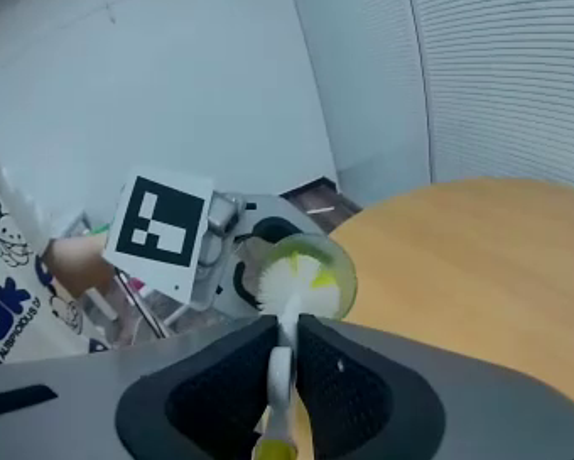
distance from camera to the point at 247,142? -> 1.90 m.
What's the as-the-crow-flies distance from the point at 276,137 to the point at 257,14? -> 0.94 m.
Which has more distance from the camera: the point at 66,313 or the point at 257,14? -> The point at 257,14.
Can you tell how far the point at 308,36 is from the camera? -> 1.48 m.
